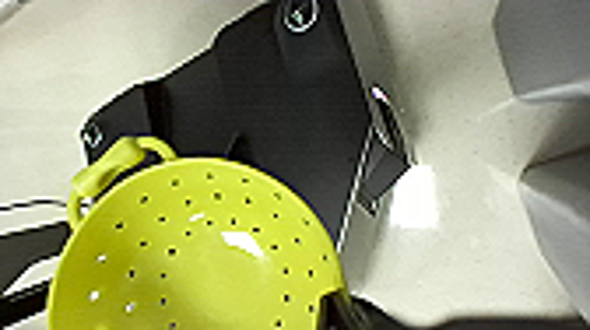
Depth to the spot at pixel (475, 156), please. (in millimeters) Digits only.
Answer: 641
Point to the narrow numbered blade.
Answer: no narrow numbered blade visible
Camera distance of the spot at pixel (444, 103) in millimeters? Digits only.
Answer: 652
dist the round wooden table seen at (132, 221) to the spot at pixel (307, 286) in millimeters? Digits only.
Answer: round wooden table not visible
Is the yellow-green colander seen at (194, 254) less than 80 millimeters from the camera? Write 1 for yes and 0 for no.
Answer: 0
